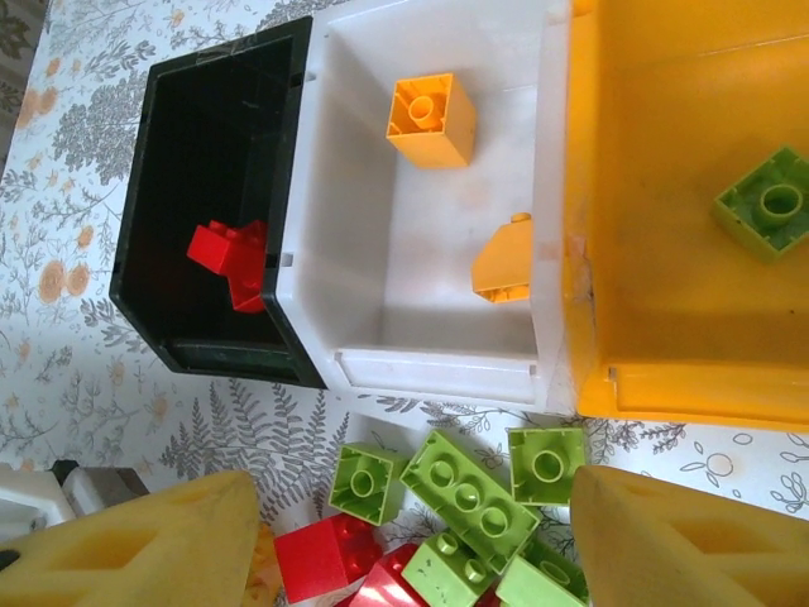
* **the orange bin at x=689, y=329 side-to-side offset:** Right: 0.119 m
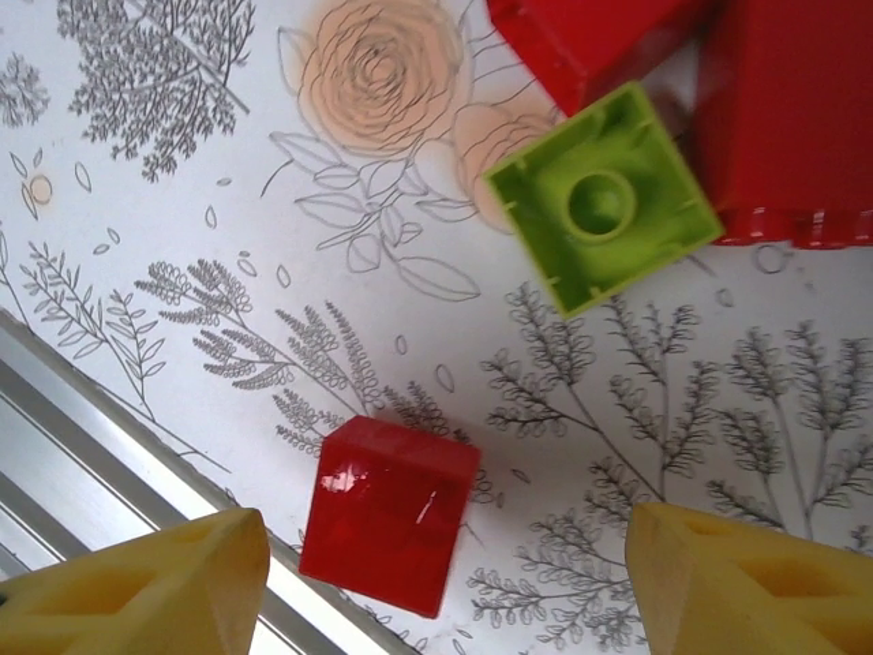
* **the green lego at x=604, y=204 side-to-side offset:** Right: 0.031 m
